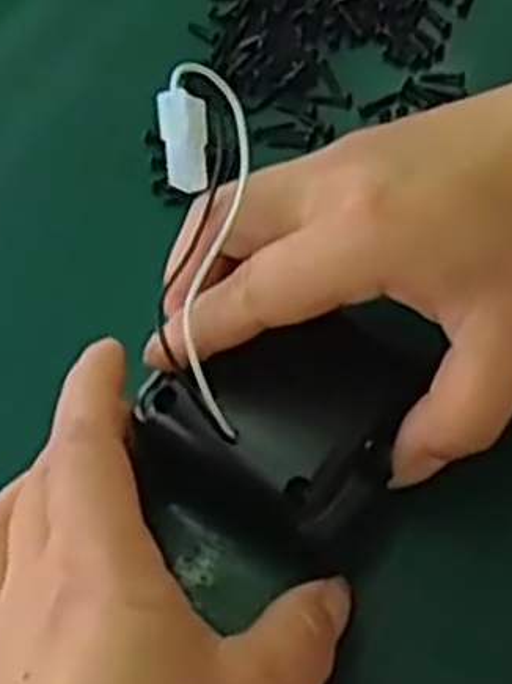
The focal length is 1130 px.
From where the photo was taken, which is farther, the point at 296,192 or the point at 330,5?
the point at 330,5

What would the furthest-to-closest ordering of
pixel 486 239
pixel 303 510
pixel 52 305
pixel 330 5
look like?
pixel 330 5
pixel 52 305
pixel 303 510
pixel 486 239

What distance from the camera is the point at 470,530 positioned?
33.0 centimetres

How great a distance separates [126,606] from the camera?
0.248m

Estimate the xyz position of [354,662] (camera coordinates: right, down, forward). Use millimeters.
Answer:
(25, 82, 302)

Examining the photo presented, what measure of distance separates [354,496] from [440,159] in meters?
0.092

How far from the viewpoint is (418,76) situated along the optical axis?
0.414 meters

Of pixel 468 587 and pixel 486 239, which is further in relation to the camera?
pixel 468 587

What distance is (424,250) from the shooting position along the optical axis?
0.275 meters

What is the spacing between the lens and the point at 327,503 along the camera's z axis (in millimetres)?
305

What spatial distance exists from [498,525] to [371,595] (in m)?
0.048

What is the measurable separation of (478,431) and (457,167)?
7.0cm

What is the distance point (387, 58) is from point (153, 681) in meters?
0.262

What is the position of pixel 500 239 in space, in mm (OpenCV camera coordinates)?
(60, -25, 277)

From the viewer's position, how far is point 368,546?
0.314 meters

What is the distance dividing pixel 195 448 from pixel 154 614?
7.3cm

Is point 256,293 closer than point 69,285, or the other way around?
point 256,293

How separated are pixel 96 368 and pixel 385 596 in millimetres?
98

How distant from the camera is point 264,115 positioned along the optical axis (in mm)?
412

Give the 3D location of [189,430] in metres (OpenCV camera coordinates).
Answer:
(-0.018, 0.024, 0.317)

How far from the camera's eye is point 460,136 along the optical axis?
11.27 inches

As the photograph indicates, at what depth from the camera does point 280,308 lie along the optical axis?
29.4 centimetres

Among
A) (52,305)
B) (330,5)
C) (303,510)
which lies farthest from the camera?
(330,5)
